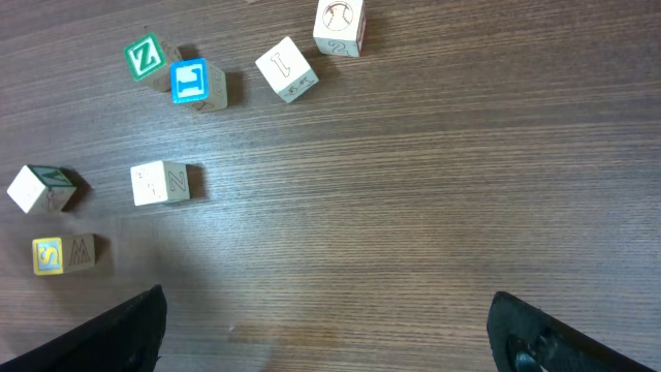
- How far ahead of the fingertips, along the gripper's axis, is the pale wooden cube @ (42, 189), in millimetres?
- Around 173 millimetres forward.
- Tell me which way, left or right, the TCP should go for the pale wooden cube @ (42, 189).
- From what I can see, left.
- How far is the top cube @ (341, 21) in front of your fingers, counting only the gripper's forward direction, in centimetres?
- About 17.9 centimetres, forward only.
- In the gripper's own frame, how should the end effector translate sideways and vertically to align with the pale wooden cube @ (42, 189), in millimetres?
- Shift 235 millimetres to the left and 45 millimetres down.
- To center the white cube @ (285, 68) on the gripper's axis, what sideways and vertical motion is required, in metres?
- In the gripper's own frame, pointing the fingers straight at the white cube @ (285, 68) calls for a shift of 0.030 metres to the left and 0.048 metres up.
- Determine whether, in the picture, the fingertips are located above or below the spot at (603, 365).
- The fingertips appear above the spot at (603, 365) in the picture.
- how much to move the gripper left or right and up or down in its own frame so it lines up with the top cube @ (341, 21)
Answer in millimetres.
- The sideways and vertical offset from the gripper's axis to the top cube @ (341, 21) is 8 millimetres to the right and 79 millimetres up.
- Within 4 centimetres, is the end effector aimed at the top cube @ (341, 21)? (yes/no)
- no
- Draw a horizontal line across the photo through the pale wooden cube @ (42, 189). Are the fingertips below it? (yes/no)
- Yes.
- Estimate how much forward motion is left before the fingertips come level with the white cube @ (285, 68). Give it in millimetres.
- About 172 millimetres.
